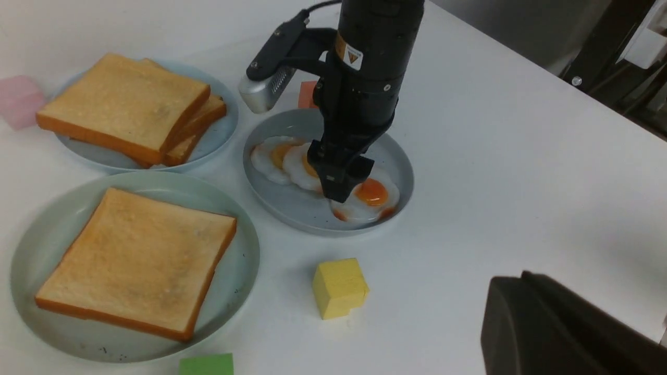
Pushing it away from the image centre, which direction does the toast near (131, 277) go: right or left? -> left
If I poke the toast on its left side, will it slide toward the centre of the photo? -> yes
